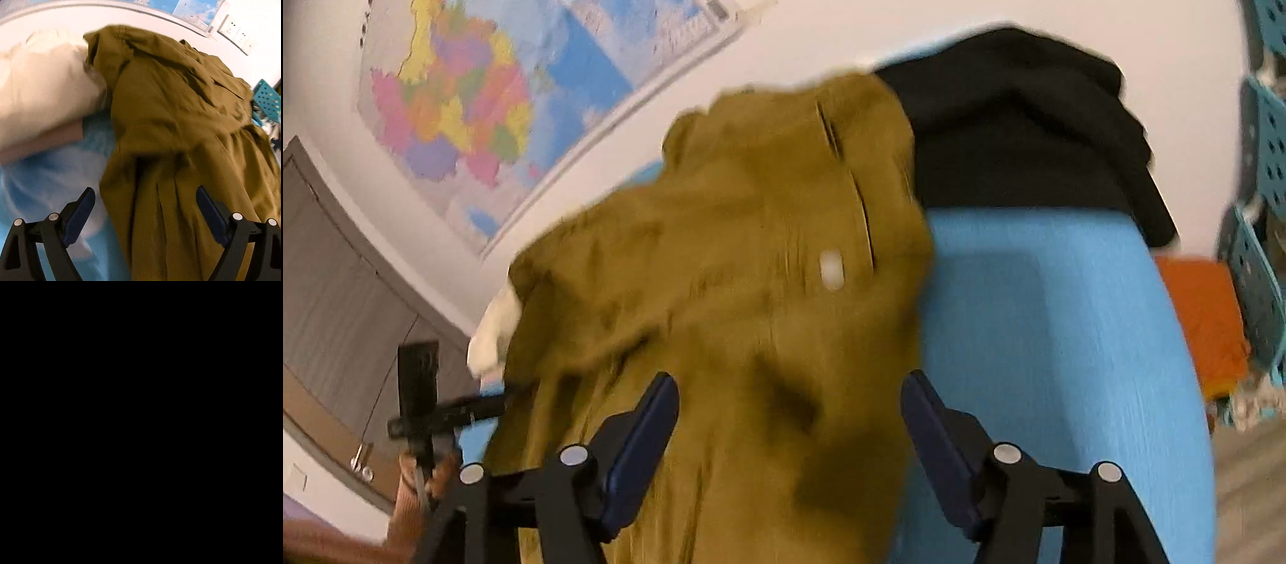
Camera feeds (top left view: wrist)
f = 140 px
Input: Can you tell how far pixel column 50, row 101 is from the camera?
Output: 11.6 centimetres
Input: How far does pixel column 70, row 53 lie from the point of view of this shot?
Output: 14.8 centimetres
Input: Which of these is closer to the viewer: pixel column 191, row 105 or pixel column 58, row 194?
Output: Pixel column 58, row 194
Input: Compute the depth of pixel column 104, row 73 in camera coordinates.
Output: 14.9 centimetres
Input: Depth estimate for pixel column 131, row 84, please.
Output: 15.1 centimetres
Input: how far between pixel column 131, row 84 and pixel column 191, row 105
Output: 9.1 centimetres
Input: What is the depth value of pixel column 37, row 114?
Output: 10.8 centimetres
